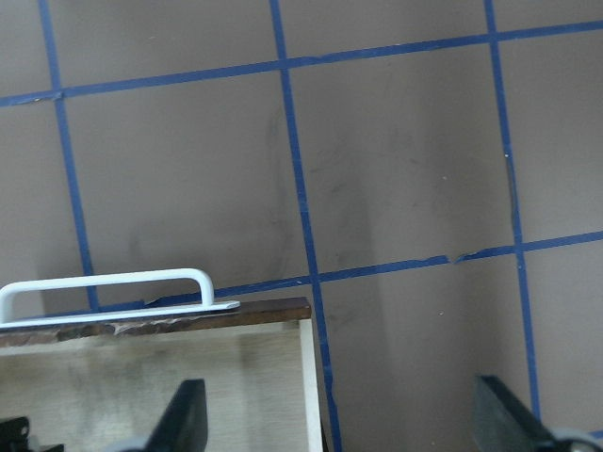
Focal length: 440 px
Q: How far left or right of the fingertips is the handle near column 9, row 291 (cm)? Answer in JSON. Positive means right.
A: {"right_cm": -24.4}
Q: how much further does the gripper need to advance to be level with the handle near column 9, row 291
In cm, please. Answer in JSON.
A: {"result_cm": 18.3}
